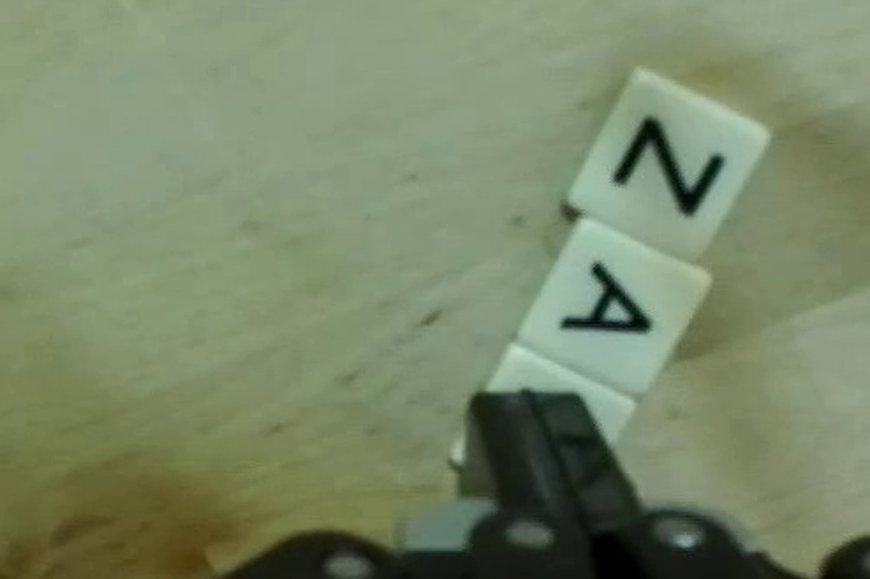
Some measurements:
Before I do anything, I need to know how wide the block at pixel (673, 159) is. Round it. Approximately 2 cm.
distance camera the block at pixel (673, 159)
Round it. Approximately 16 cm.
